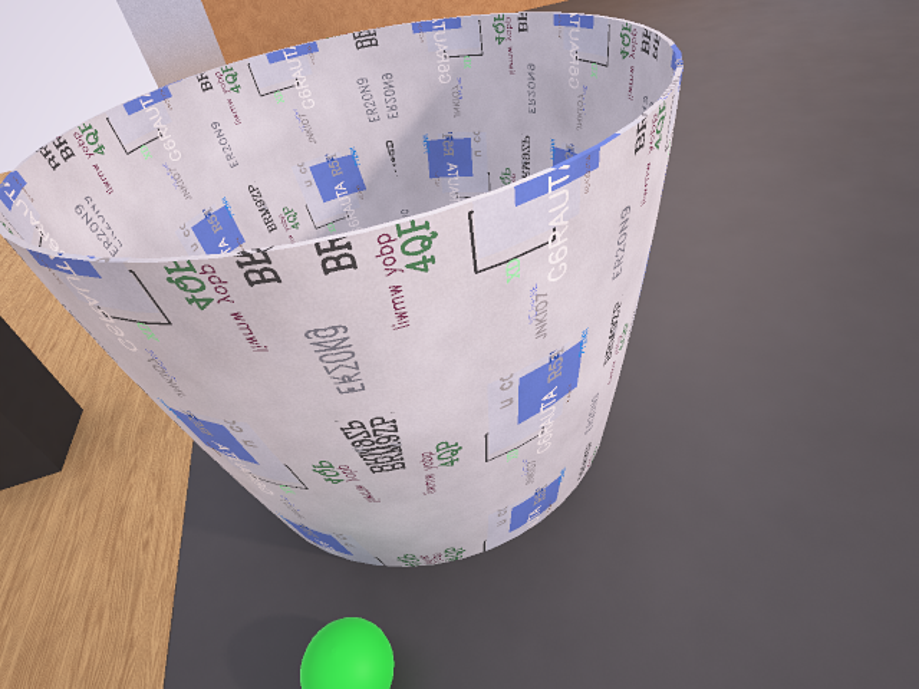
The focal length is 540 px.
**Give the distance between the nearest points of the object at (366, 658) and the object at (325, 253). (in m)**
0.029m.

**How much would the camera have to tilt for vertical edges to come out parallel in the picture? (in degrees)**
40 degrees.

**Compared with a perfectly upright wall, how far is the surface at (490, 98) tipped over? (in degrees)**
5 degrees.

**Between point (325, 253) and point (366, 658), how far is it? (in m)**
0.157m.

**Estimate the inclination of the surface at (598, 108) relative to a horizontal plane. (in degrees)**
85 degrees.

